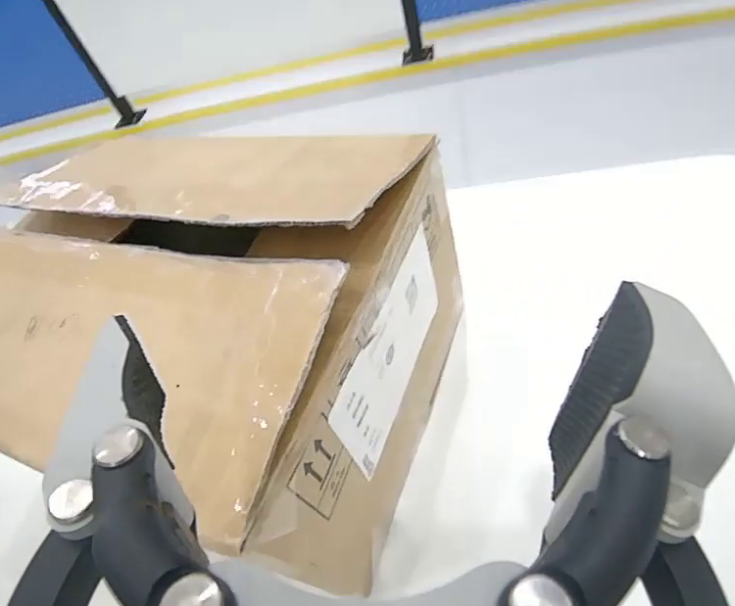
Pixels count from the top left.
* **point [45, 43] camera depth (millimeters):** 1966
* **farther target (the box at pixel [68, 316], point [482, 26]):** point [482, 26]
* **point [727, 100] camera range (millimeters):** 1413
